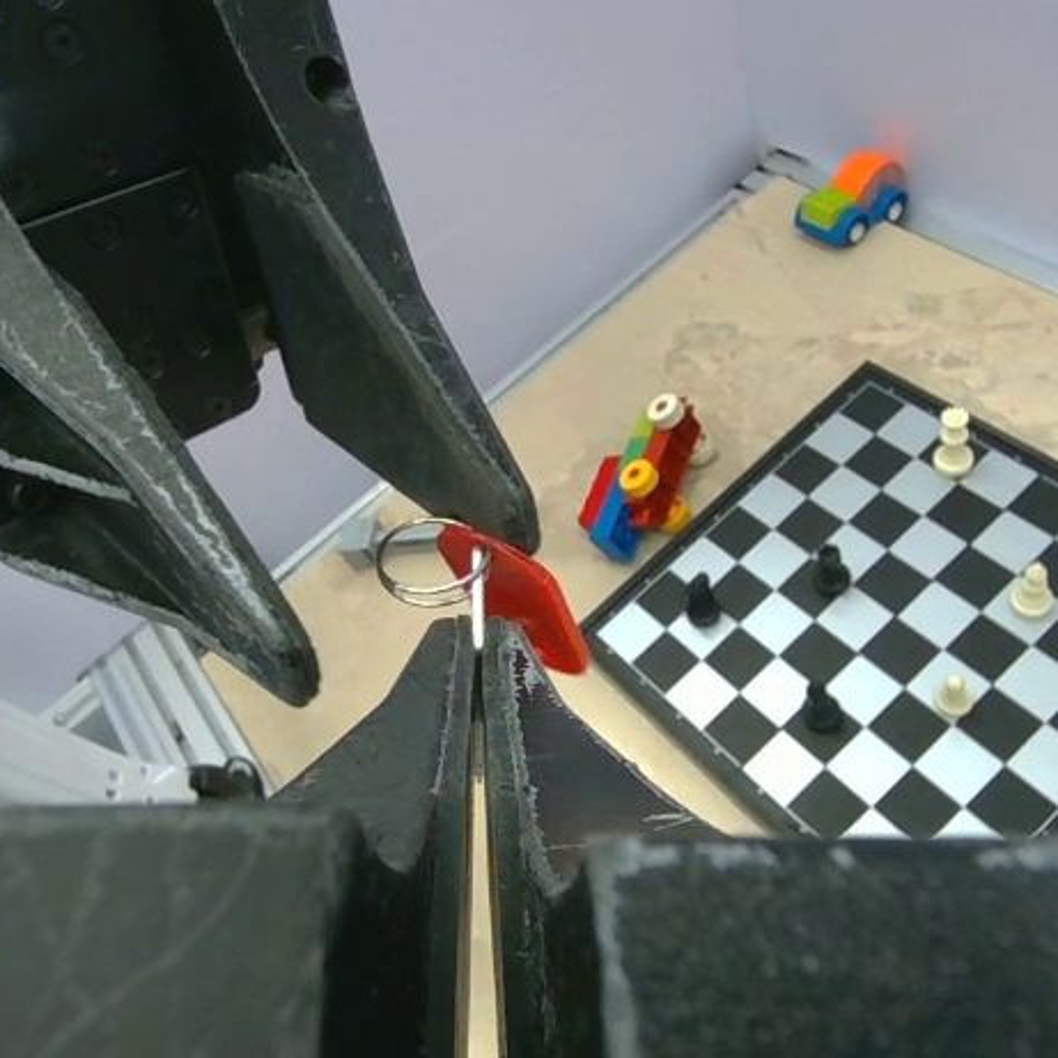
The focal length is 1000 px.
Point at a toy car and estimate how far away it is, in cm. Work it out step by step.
Pixel: (866, 198)
Endpoints: (817, 240), (899, 166)
Apparent span = √((899 - 817)² + (240 - 166)²) = 110 px
Actual span ≈ 9.5 cm
Depth = focal length · actual span / apparent span = 1000 · 9.5 / 110 = 86.4 cm
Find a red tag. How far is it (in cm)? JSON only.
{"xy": [522, 588], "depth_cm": 15.3}
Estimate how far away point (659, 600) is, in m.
0.716
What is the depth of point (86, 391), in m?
0.131
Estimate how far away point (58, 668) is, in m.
0.884
